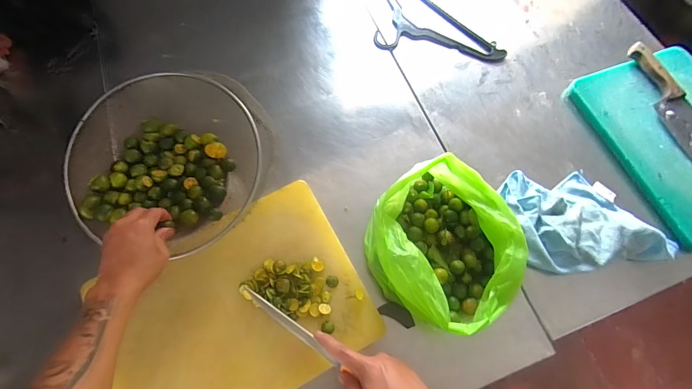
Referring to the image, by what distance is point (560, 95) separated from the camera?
2.343ft

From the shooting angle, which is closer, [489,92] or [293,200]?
[293,200]

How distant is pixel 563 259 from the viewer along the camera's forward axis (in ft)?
1.876

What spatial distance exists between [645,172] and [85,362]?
0.893 meters

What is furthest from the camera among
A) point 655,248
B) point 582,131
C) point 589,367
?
point 589,367

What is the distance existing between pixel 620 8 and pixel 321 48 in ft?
2.337

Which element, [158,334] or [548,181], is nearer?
[158,334]

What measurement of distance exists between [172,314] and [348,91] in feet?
1.735

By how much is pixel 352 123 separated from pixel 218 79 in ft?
0.864

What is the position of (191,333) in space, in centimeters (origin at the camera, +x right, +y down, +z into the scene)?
(-24.0, 21.5, 51.7)

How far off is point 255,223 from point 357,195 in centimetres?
19.2

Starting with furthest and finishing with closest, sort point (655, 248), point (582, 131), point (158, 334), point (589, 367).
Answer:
point (589, 367)
point (582, 131)
point (655, 248)
point (158, 334)

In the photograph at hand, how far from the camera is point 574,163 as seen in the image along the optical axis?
0.652 meters

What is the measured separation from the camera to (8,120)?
0.663 m

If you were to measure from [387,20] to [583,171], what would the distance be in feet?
1.731

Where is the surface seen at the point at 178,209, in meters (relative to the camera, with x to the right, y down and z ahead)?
(-0.270, 0.025, 0.538)

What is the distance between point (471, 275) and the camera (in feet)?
1.811

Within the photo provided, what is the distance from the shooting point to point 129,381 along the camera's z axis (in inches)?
18.98

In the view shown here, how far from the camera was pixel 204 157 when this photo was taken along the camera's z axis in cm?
56.7

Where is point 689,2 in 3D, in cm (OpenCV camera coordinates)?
(158.8, -89.2, 154.4)

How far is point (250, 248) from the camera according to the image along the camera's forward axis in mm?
565

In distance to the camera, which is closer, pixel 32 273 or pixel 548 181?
pixel 548 181

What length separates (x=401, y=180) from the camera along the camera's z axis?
0.546 metres
